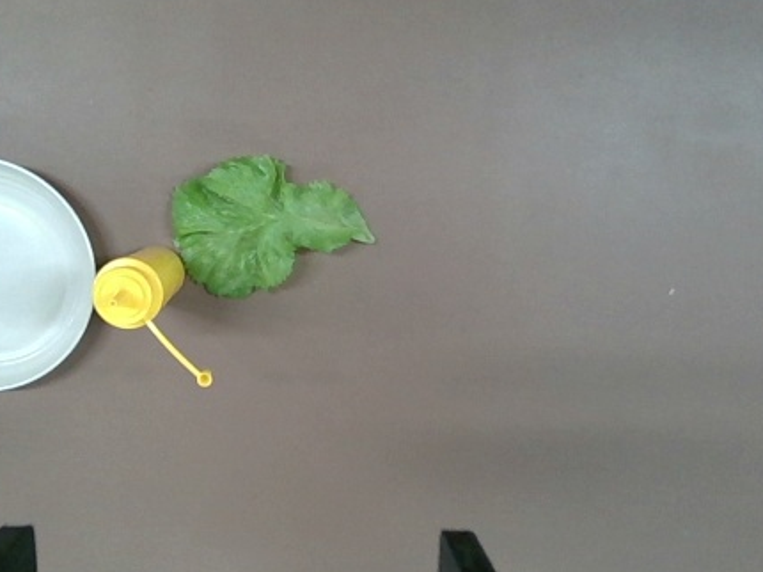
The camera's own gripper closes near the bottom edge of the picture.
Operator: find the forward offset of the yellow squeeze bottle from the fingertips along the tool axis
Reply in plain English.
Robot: 292mm in the pointing direction.
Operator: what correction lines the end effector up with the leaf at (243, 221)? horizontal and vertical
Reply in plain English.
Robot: Adjust 24mm to the left and 74mm up.
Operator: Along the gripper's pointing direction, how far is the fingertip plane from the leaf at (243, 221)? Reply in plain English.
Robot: 430mm from the fingertips.
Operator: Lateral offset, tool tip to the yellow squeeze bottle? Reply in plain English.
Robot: My estimate is 88mm to the left.
